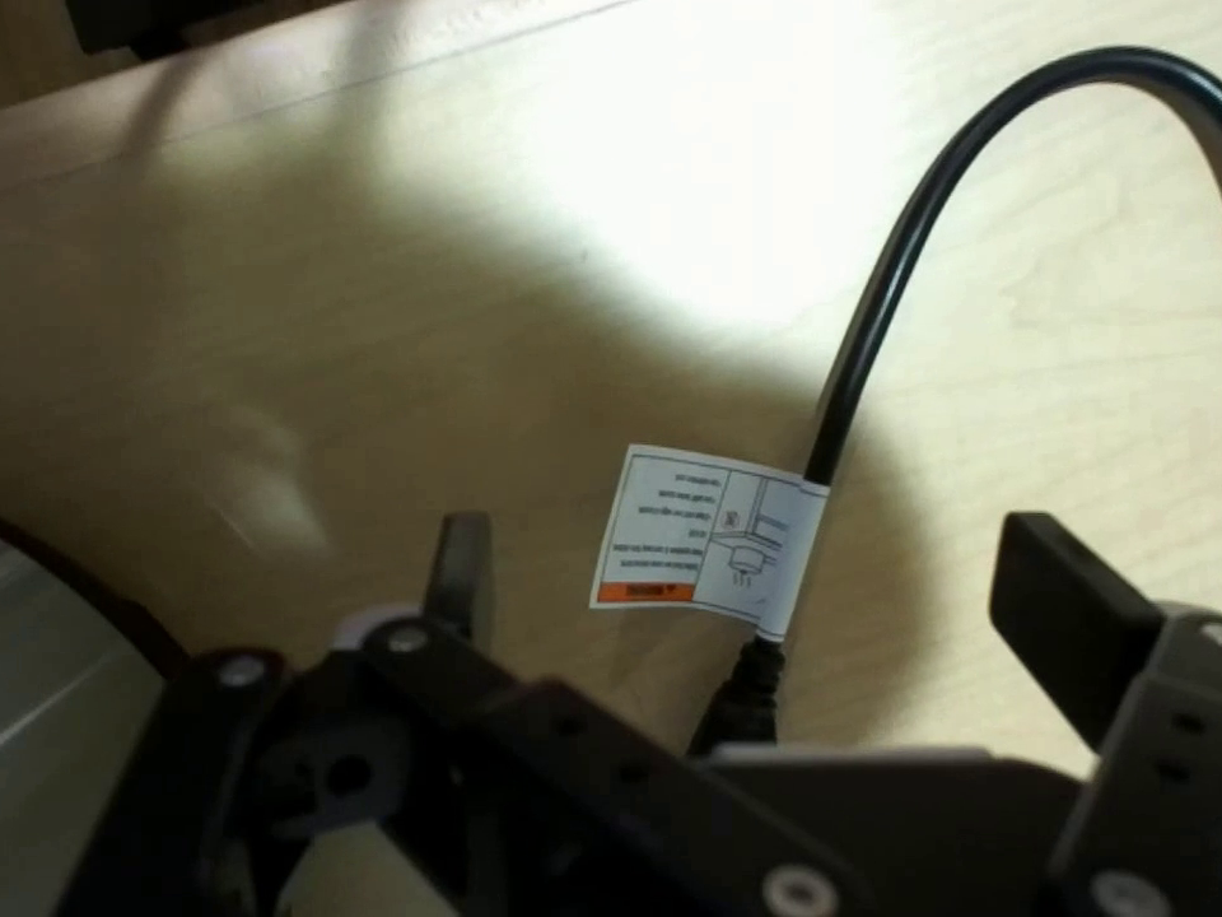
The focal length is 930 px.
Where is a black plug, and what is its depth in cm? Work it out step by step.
Location: (741, 715)
Endpoints: (717, 691), (775, 720)
Size in the image = √((775 - 717)² + (720 - 691)²) = 65 px
Physical size ≈ 1.8 cm
Distance = focal length · physical size / size in the image = 930 · 1.8 / 65 = 25.8 cm
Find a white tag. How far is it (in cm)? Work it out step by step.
Location: (713, 520)
Endpoints: (609, 523), (807, 560)
Size in the image = √((807 - 609)² + (560 - 523)²) = 201 px
Physical size ≈ 5.7 cm
Distance = focal length · physical size / size in the image = 930 · 5.7 / 201 = 26.4 cm
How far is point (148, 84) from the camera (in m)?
0.257
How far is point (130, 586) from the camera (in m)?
0.278
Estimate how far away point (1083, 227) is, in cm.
25.3
